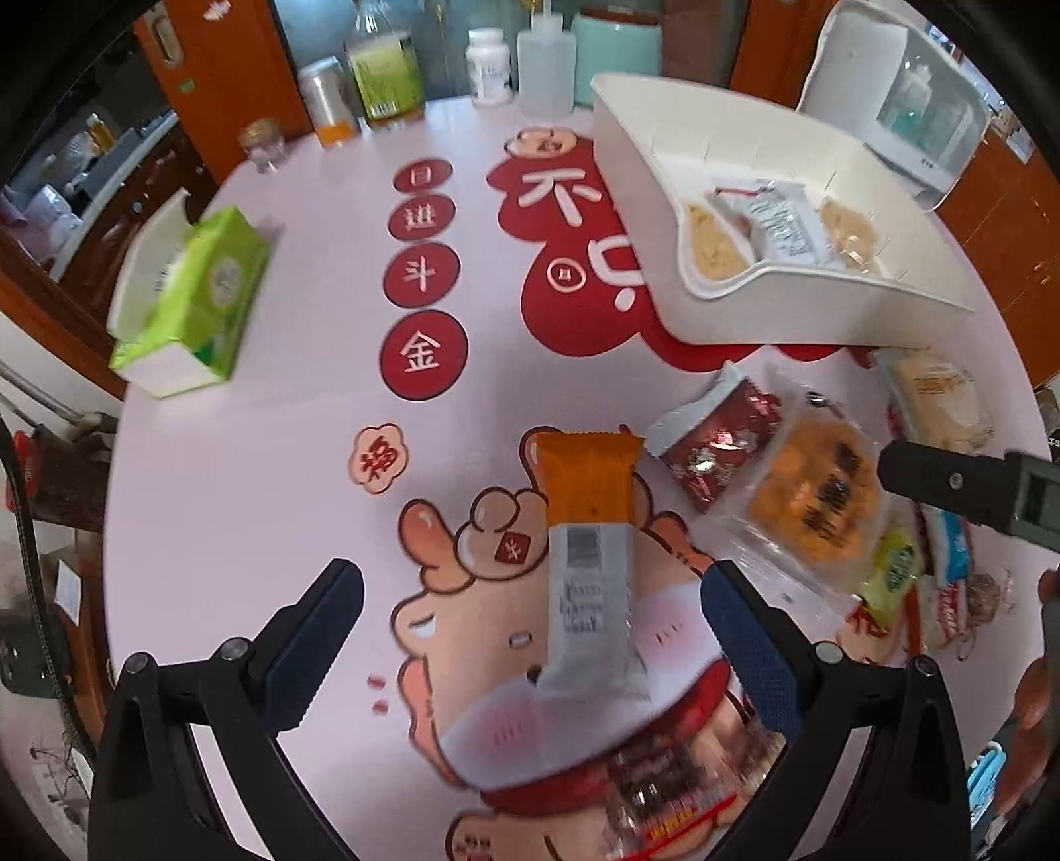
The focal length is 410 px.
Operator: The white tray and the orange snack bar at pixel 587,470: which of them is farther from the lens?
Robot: white tray
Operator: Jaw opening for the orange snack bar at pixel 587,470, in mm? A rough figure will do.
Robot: 42
